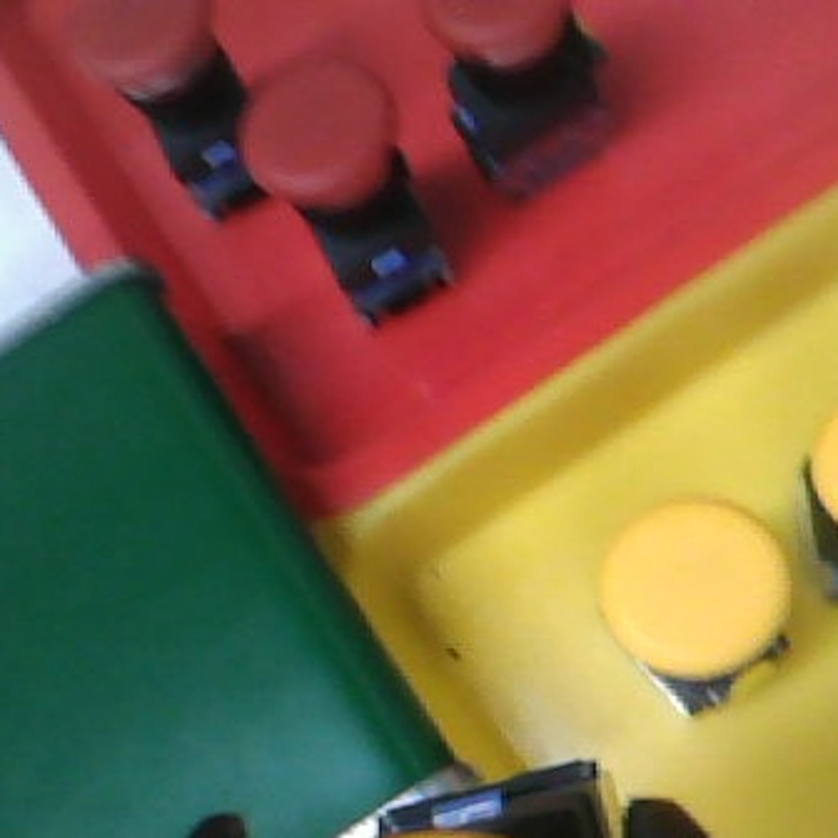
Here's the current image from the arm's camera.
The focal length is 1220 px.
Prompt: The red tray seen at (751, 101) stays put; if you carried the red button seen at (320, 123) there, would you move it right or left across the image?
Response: right

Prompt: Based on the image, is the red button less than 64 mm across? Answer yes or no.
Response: yes

